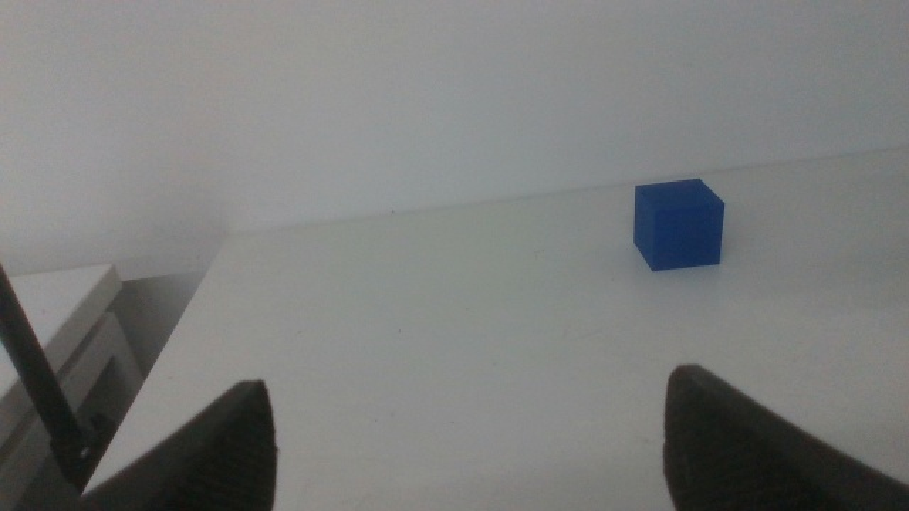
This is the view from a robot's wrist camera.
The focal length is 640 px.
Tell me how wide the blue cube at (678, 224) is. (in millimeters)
~66 millimeters.
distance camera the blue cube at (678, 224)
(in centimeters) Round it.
~48 centimeters.
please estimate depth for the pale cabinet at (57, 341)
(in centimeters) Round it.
~53 centimeters.
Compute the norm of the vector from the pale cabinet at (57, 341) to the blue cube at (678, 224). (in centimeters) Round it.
~50 centimeters.
